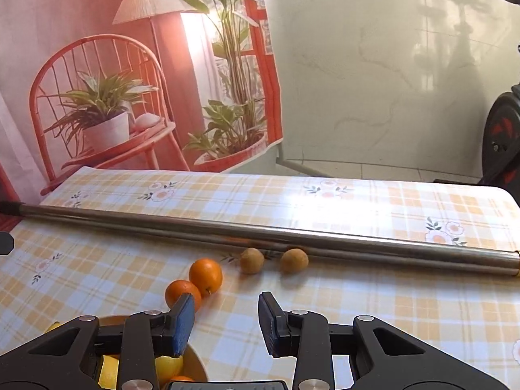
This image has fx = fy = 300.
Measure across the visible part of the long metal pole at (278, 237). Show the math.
True size ≈ 2.7 cm
Edge pixels: (277, 251), (279, 227)
Apparent size = sqrt((279 - 277)^2 + (251 - 227)^2) = 24 px
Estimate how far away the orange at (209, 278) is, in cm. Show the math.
True size ≈ 3.8 cm
Edge pixels: (196, 260), (217, 289)
Apparent size = sqrt((217 - 196)^2 + (289 - 260)^2) = 36 px
Depth = focal length * true size / apparent size = 300 * 3.8 / 36 = 31.7 cm
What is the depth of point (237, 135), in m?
1.08
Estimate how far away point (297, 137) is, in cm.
136.7
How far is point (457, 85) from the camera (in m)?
0.91
